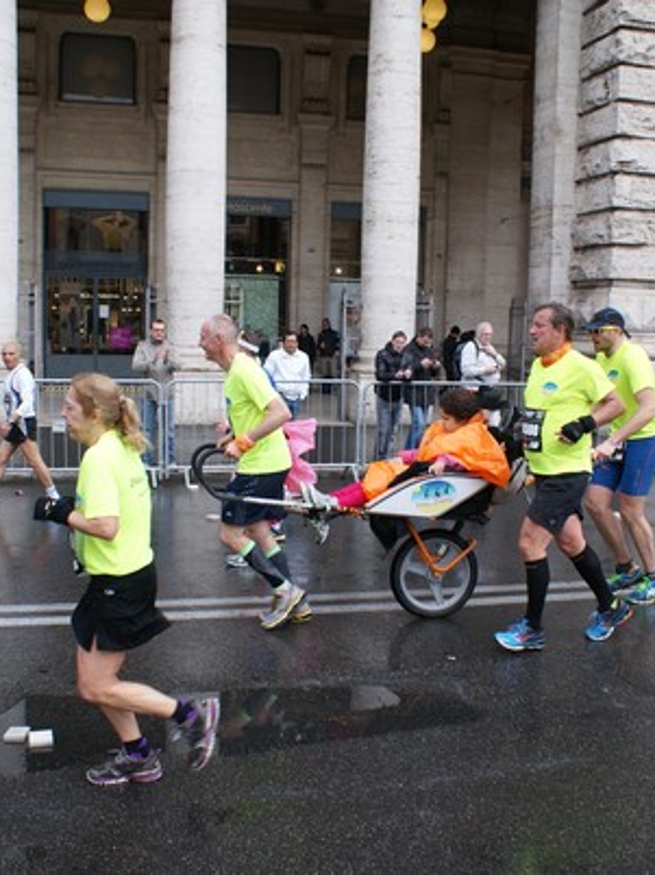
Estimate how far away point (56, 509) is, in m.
4.33
